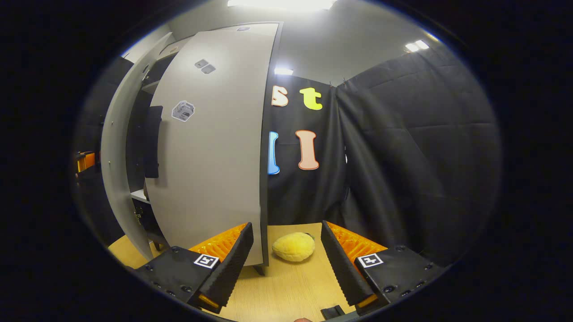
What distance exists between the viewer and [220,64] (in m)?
0.195

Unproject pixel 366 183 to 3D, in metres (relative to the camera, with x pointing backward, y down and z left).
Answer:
(-0.781, 0.136, -0.488)

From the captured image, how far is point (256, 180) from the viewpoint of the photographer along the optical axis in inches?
10.58

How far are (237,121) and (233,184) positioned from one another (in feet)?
0.424

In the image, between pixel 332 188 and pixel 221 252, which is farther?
pixel 332 188

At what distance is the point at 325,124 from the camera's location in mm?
1069

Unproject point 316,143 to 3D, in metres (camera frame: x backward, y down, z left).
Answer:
(-1.024, -0.173, -0.213)

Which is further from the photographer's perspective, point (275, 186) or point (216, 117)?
point (275, 186)

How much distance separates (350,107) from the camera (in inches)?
37.60

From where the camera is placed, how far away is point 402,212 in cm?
51.9

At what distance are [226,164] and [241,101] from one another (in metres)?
0.133

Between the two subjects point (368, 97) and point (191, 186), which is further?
point (368, 97)

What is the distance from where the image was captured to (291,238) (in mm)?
507

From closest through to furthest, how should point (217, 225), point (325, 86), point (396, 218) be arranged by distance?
point (217, 225)
point (396, 218)
point (325, 86)

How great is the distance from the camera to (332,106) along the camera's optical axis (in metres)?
1.103

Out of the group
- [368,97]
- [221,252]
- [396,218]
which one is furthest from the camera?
[368,97]

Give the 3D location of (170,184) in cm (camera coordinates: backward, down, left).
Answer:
(-18.8, 4.2, 20.7)

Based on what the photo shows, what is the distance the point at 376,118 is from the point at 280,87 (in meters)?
0.772

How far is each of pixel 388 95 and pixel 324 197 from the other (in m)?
0.914

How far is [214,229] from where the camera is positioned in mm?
238

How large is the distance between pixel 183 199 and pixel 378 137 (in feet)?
3.054

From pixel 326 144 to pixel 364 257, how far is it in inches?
40.55

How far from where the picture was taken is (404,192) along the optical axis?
52.9cm
